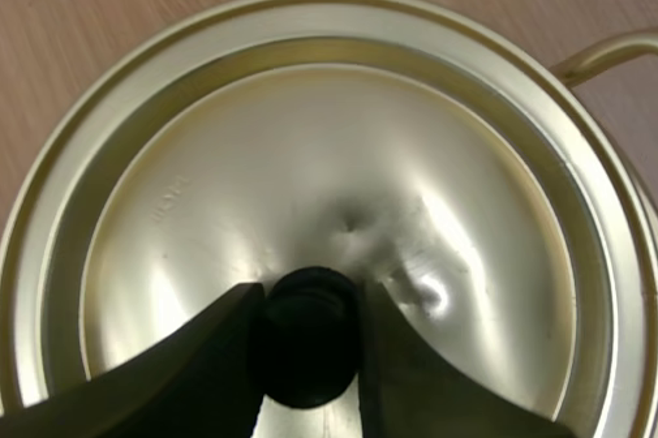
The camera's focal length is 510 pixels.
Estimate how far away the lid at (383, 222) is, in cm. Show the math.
Actual size: about 16.4 cm
Endpoints: (28, 181), (641, 252)
Size in pixels = sqrt((641 - 28)^2 + (252 - 181)^2) = 617 px
Depth = focal length * actual size / size in pixels = 510 * 16.4 / 617 = 13.6 cm
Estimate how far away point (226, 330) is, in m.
0.099
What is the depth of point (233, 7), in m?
0.142
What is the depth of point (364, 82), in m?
0.143
